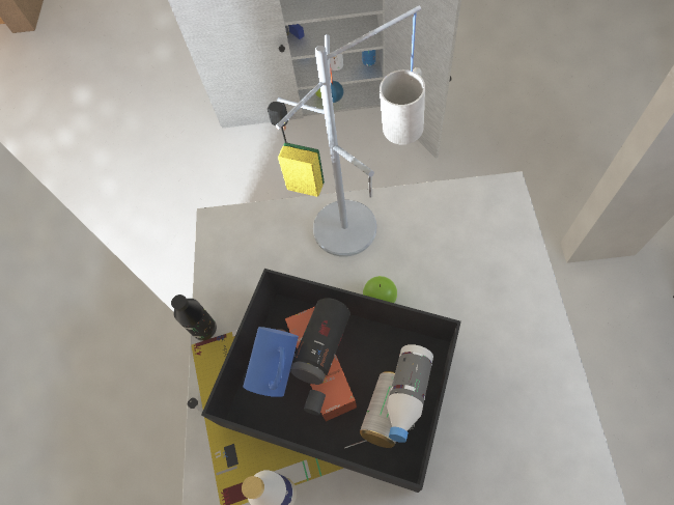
- Depth of the bottle located at [409, 390] from the viewer?
- ~859 millimeters
- Which one's nearer, the cylinder located at [314, 402] or pixel [539, 218]?
- The cylinder located at [314, 402]
- Tell me how far into the scene pixel [335, 333] sits, measured from the camera.
- ~952 millimeters
- Is it the case that pixel [335, 39] lies farther from the camera than pixel [252, 425]? True or false?
- True
- Depth reading at pixel [86, 287]?
- ~1277 millimeters
- Pixel [302, 180]: more than 600 millimeters from the lens or not? True or false?
- True
- depth from camera for pixel [354, 124]
- ~2525 millimeters
- How much is the distance from pixel [302, 180] to the bottle located at [409, 390]?
- ~393 millimeters
